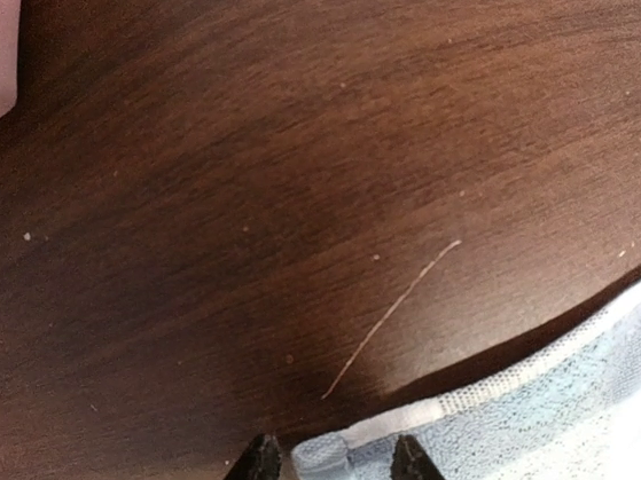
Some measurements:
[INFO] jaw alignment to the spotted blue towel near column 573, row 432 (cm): right: 8, then down: 1
